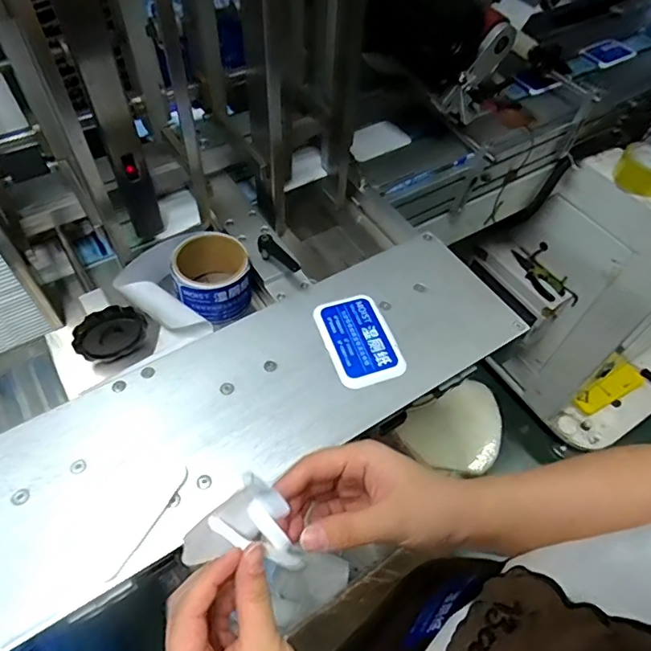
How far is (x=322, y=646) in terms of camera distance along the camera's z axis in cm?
91.7

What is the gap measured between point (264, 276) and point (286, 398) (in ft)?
0.54

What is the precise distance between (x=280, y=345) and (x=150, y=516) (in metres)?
0.21

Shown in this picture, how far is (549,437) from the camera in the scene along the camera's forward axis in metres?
1.45

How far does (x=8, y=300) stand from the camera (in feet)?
1.74

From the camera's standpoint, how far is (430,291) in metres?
0.59

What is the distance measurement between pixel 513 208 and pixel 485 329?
1.576ft

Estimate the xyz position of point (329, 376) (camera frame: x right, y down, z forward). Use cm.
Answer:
(0.5, 5.3, 52.0)

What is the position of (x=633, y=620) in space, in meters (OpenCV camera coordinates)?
(0.136, 0.130, 0.223)

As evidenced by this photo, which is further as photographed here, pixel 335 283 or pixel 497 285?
pixel 497 285

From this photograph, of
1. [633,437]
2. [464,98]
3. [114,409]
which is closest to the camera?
[114,409]

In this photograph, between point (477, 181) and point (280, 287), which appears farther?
point (477, 181)

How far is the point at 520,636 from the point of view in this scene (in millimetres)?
243

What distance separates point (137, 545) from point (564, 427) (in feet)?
4.11

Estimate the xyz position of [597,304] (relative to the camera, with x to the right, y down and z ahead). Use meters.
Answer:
(0.605, -0.047, 1.123)

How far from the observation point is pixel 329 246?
0.68 metres

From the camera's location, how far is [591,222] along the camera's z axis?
3.370 ft

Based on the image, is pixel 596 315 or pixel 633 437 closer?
pixel 596 315

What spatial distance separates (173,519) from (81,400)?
0.498ft

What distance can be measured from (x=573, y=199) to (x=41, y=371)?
3.259ft

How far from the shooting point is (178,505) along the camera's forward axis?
0.45m

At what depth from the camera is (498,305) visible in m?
0.59

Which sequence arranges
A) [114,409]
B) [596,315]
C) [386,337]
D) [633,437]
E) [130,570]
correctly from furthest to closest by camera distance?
[633,437] > [596,315] > [386,337] > [114,409] > [130,570]
